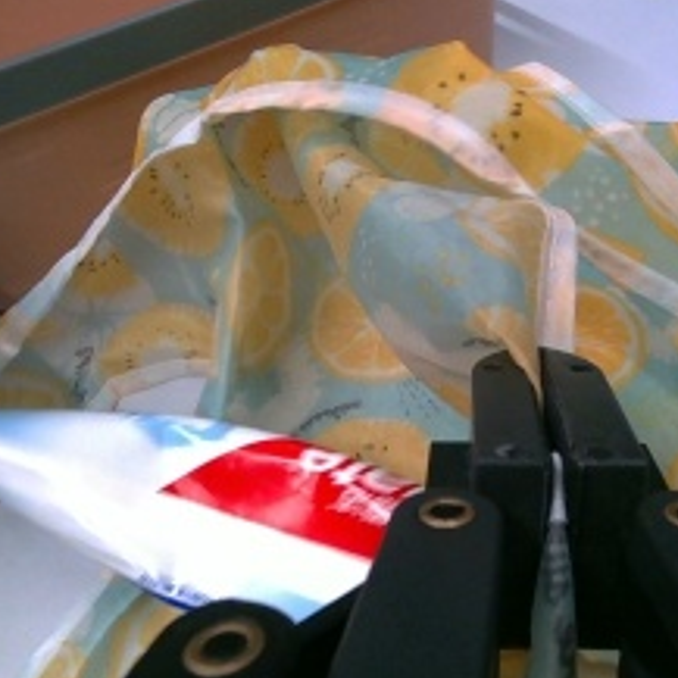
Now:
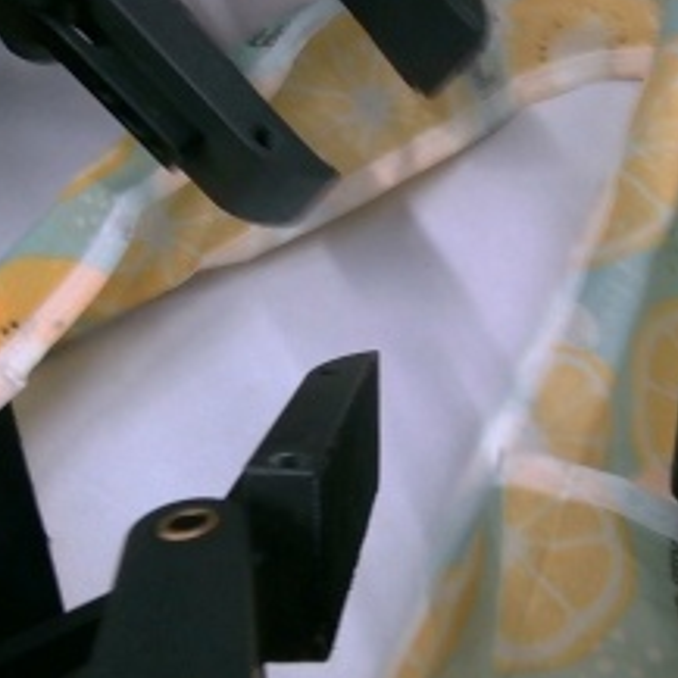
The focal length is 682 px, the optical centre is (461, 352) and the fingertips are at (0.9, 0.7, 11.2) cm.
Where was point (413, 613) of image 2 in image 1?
out of view
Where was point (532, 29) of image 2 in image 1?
[119, 350]
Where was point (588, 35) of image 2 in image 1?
[167, 350]
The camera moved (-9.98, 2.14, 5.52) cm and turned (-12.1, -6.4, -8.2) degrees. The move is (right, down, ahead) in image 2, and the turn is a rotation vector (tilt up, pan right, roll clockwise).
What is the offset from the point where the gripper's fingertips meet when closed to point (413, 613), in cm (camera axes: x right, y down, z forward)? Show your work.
In image 1: out of view, so can't triangulate
Depth ≈ 12.4 cm
Right of the camera = (x - centre x) · depth / focal length = (413 - 461) · 12.4 / 682 = -0.9 cm
Down from the camera = (y - centre y) · depth / focal length = (613 - 352) · 12.4 / 682 = 4.7 cm
From the fingertips = (right, down, depth) - fingertips = (-0.9, 4.7, 12.4) - (0.9, 0.7, 11.2) = (-1.8, 4.0, 1.2) cm
Would the fingertips close on that exact spot? no
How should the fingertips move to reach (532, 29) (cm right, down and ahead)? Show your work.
In image 1: (119, 350)
Lens distortion: small
Without the rotation = (119, 350) rotated by (12.1, 6.4, 8.2) degrees = (215, 165)
Parallax in x = 215 - 532 = -317 px
Pixels from centre = 215 - 461 = -246 px
Depth = (focal length · move right - pixels from centre · move ahead) / parallax = (682 · (-9.98) - (-246) · 5.52) / (-317) = (-6806.36 - (-1357.92)) / (-317) = -5448.44 / (-317) = 17.2 cm
Right of the camera = (x - centre x) · depth / focal length = (532 - 461) · 17.2 / 682 = 1.8 cm
Down from the camera = (y - centre y) · depth / focal length = (29 - 352) · 17.2 / 682 = -8.1 cm
From the fingertips = (right, down, depth) - fingertips = (1.8, -8.1, 17.2) - (0.9, 0.7, 11.2) = (0.9, -8.8, 6.0) cm
Would the fingertips close on that exact spot? no
